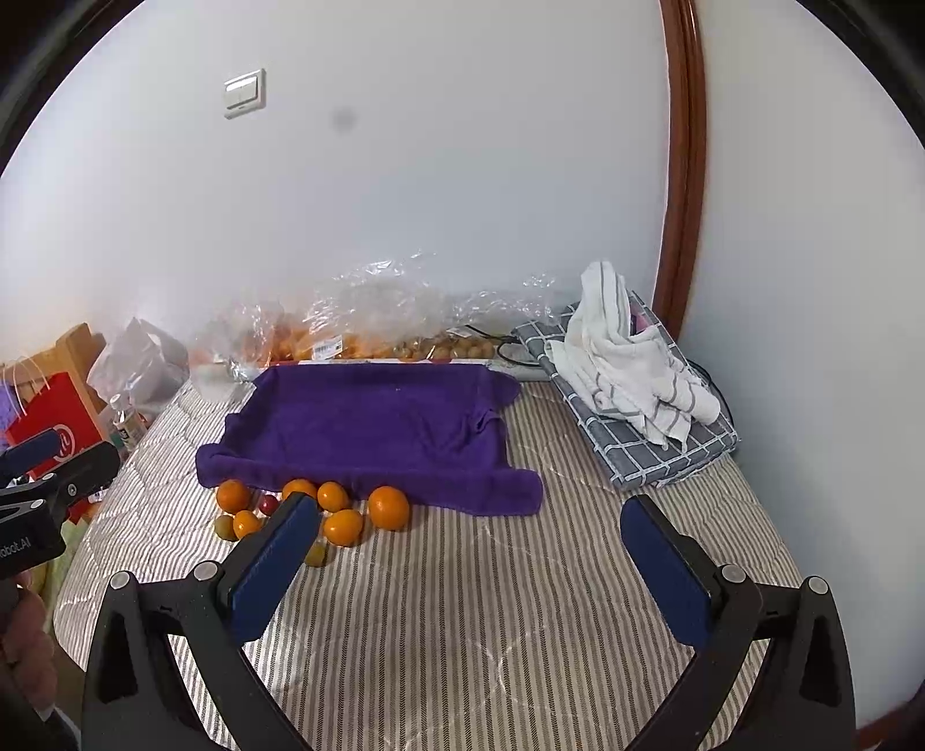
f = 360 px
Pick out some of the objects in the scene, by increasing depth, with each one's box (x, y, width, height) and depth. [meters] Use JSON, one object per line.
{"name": "green fruit", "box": [305, 542, 21, 25], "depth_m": 0.279}
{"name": "green fruit", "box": [213, 514, 24, 28], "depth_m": 0.281}
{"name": "orange fruit", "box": [233, 510, 29, 30], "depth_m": 0.284}
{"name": "orange fruit", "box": [323, 509, 41, 37], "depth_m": 0.296}
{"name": "orange fruit", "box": [367, 486, 43, 45], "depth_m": 0.307}
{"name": "orange fruit", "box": [216, 479, 35, 36], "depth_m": 0.308}
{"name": "red fruit", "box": [258, 493, 22, 24], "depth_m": 0.316}
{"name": "orange fruit", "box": [317, 481, 33, 32], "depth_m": 0.324}
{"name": "gray checkered cushion", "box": [515, 292, 224, 198], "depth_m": 0.356}
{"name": "white towel", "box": [545, 262, 175, 187], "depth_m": 0.392}
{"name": "purple towel", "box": [196, 363, 347, 152], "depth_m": 0.427}
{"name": "clear plastic bag", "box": [191, 302, 98, 79], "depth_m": 0.527}
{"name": "clear plastic bag", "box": [276, 254, 292, 106], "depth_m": 0.569}

